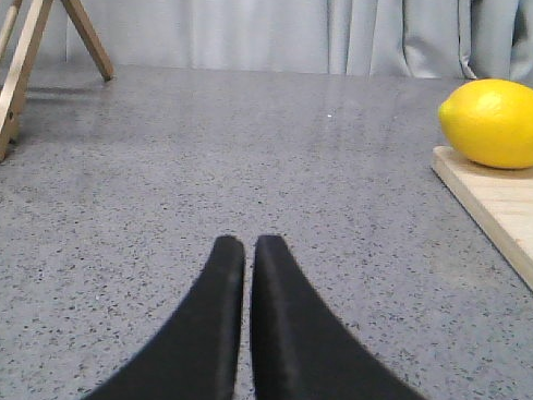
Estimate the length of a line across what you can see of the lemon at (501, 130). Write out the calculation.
True span ≈ 6.3 cm
Opposite edges: (501, 80), (501, 167)
Span in the image = 167 − 80 = 87 px
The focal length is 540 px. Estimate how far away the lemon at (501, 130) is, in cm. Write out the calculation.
Depth = focal length × true span ÷ span in the image = 540 × 6.3 ÷ 87 = 39.1 cm
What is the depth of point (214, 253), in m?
0.100
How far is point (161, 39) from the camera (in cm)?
76.5
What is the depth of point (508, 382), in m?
0.230
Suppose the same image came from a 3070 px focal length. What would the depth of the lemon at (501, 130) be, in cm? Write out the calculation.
Depth = focal length × true span ÷ span in the image = 3070 × 6.3 ÷ 87 = 222.3 cm
